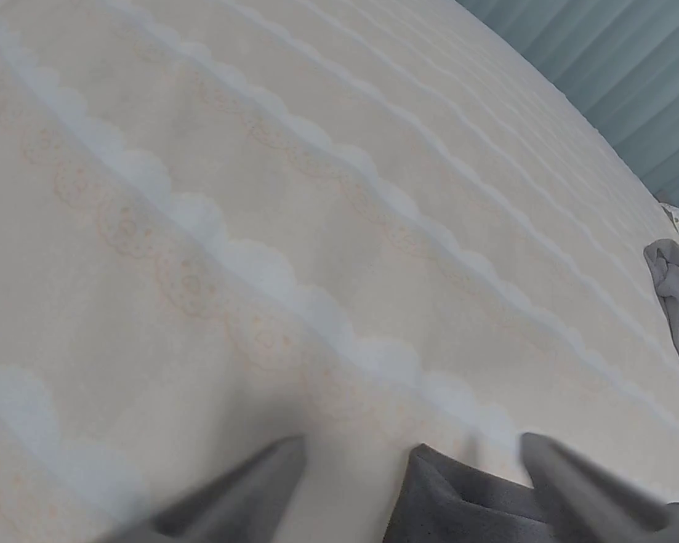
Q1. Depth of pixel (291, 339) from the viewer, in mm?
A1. It's roughly 104 mm from the lens.

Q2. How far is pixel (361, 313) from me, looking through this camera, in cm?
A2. 11.8 cm, roughly.

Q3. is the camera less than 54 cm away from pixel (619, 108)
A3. No.

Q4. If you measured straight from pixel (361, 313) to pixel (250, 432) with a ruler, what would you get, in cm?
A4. They're about 5.6 cm apart.

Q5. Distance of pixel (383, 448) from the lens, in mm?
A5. Close to 95 mm.

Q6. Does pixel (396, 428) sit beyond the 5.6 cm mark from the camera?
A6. Yes.

